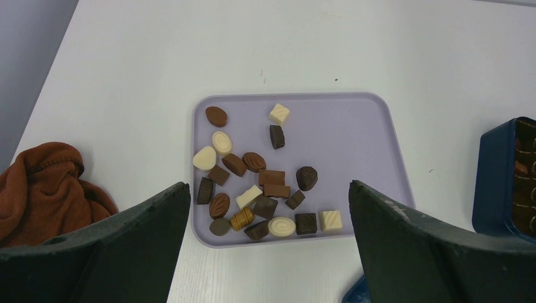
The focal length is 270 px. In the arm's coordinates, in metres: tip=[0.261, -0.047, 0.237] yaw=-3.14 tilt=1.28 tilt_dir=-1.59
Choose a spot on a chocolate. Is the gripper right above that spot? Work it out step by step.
Chocolate: pixel (306, 173)
Spot straight below the gripper: (256, 231)
Offset right in the image ≈ 0.067 m
Offset up in the image ≈ 0.078 m
Image right, in the arm's axes = (cos(yaw), sin(yaw)) = (cos(-3.14), sin(-3.14)) = (-1.000, -0.002)
Image up, in the arm's axes = (-sin(yaw), cos(yaw)) = (0.002, -1.000)
Move = offset right * image right + offset up * image up = 0.067 * (-1.000, -0.002) + 0.078 * (0.002, -1.000) = (-0.067, -0.078) m
New position = tip + move = (0.261, -0.047) + (-0.067, -0.078) = (0.194, -0.125) m
Length of the move = sqrt((-0.067)^2 + (-0.078)^2) = 0.103 m
Lined up (within 0.02 m)? 0.103 >= 0.02, so no
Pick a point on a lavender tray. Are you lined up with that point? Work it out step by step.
Lavender tray: pixel (341, 141)
Spot straight below the gripper: (256, 231)
Offset right in the image ≈ 0.128 m
Offset up in the image ≈ 0.135 m
Image right, in the arm's axes = (cos(yaw), sin(yaw)) = (cos(-3.14), sin(-3.14)) = (-1.000, -0.002)
Image up, in the arm's axes = (-sin(yaw), cos(yaw)) = (0.002, -1.000)
Move = offset right * image right + offset up * image up = 0.128 * (-1.000, -0.002) + 0.135 * (0.002, -1.000) = (-0.128, -0.135) m
New position = tip + move = (0.261, -0.047) + (-0.128, -0.135) = (0.133, -0.182) m
Length of the move = sqrt((-0.128)^2 + (-0.135)^2) = 0.186 m
Lined up (within 0.02 m)? 0.186 >= 0.02, so no
